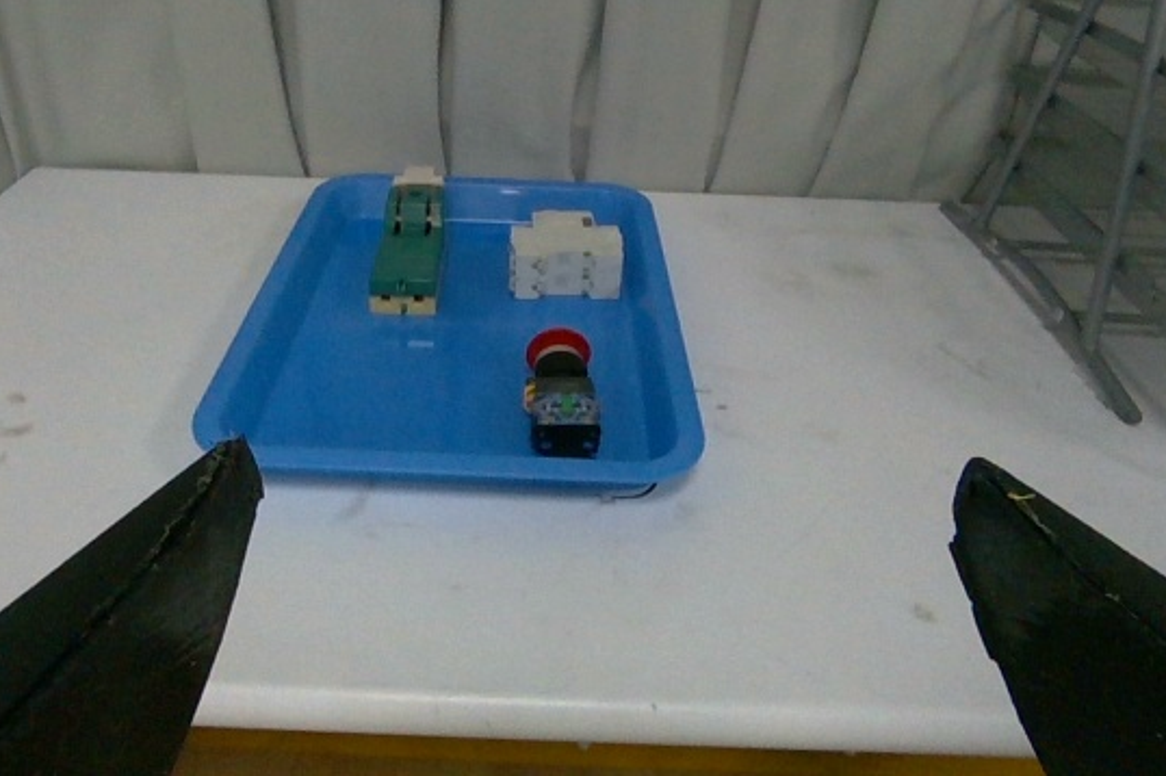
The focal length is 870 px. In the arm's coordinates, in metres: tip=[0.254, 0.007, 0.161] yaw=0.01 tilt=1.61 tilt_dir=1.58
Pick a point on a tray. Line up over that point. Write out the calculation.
Tray: pixel (332, 386)
Where the gripper would land: below the picture
Gap right in the picture ≈ -0.107 m
Gap up in the picture ≈ 0.342 m
Picture right, in the arm's axes = (cos(yaw), sin(yaw)) = (cos(0.01), sin(0.01)) = (1.000, 0.010)
Picture up, in the arm's axes = (-sin(yaw), cos(yaw)) = (-0.010, 1.000)
Move = gap right · picture right + gap up · picture up = -0.107 · (1.000, 0.010) + 0.342 · (-0.010, 1.000) = (-0.110, 0.341) m
New position = tip + move = (0.254, 0.007) + (-0.110, 0.341) = (0.144, 0.348) m
Length of the move = √((-0.110)² + 0.341²) = 0.358 m
Lined up to begin with (within 0.02 m)? 0.358 ≥ 0.02, so no
